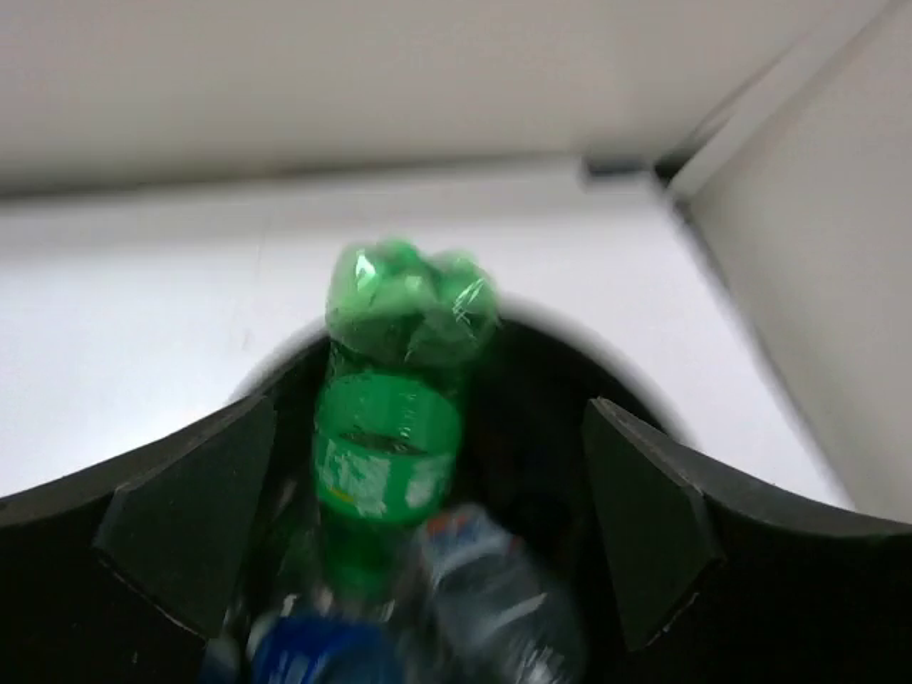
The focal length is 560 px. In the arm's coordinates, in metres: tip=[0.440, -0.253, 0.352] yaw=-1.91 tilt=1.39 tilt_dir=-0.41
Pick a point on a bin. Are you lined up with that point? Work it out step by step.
Bin: pixel (576, 359)
Spot straight below the gripper: (292, 562)
Gap right in the image ≈ 0.103 m
Gap up in the image ≈ 0.070 m
Image right, in the arm's axes = (cos(yaw), sin(yaw)) = (cos(-1.91), sin(-1.91)) = (-0.333, -0.943)
Image up, in the arm's axes = (-sin(yaw), cos(yaw)) = (0.943, -0.333)
Move = gap right × image right + gap up × image up = 0.103 × (-0.333, -0.943) + 0.070 × (0.943, -0.333) = (0.032, -0.120) m
Goal = tip + move = (0.440, -0.253) + (0.032, -0.120) = (0.472, -0.373) m
Distance to move = √(0.032² + (-0.120)²) = 0.124 m
Lined up (within 0.02 m)? 0.124 ≥ 0.02, so no
